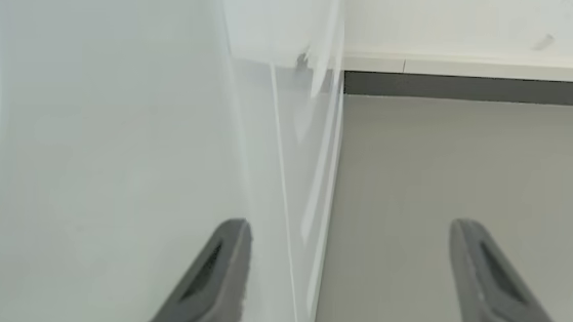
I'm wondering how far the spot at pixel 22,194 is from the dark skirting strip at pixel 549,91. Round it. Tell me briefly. They're about 79 centimeters apart.
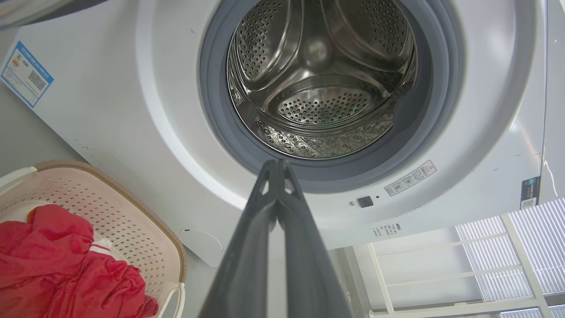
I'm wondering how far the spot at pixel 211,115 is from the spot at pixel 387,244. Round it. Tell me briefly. They're about 217 centimeters apart.
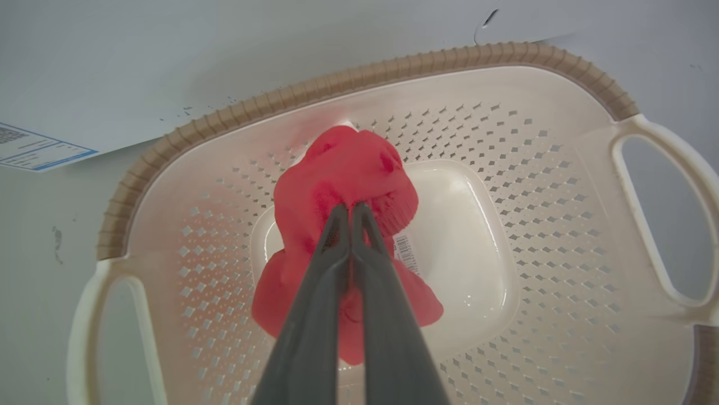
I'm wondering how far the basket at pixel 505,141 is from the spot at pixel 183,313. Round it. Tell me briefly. They're about 27 centimeters apart.
